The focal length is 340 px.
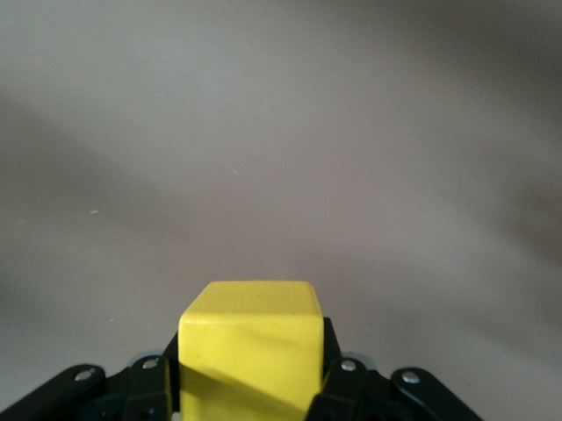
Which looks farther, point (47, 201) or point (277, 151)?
point (47, 201)

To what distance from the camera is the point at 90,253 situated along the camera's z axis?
1.450 ft

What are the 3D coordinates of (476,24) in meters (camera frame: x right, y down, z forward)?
(0.206, -0.200, 0.359)

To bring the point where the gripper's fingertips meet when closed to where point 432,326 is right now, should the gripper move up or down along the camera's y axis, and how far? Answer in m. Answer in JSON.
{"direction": "down", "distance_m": 0.081}

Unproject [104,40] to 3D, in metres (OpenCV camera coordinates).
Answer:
(-0.212, -0.204, 0.400)

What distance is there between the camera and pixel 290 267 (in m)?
0.419

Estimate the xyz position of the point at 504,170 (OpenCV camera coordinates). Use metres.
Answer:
(0.249, -0.046, 0.378)

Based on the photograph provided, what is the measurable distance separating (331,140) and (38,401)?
13.73 inches

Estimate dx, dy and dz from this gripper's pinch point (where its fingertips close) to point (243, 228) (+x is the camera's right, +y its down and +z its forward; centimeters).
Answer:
(-3.8, -3.9, 25.3)

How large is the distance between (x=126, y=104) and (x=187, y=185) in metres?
0.122

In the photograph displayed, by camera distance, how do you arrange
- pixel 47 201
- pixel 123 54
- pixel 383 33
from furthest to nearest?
pixel 47 201
pixel 123 54
pixel 383 33

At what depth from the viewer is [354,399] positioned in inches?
3.75

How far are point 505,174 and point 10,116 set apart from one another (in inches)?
23.66

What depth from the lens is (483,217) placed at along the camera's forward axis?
1.273ft

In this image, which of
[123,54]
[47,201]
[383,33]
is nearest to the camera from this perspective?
[383,33]

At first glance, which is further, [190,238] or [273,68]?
[190,238]

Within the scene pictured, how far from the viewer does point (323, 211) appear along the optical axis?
405 millimetres

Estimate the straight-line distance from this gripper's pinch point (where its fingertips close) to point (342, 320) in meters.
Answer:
0.282

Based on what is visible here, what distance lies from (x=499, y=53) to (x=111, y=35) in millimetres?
438

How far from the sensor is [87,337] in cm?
46.1

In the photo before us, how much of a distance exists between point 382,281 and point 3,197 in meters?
0.499

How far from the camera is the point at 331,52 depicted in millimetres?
378

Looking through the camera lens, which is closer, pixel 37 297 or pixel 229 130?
pixel 229 130

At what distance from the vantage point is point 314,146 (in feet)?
1.295

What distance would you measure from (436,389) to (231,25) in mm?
402

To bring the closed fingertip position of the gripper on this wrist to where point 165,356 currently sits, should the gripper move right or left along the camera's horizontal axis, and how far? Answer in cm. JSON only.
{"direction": "left", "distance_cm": 3.1}

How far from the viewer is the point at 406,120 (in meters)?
0.381
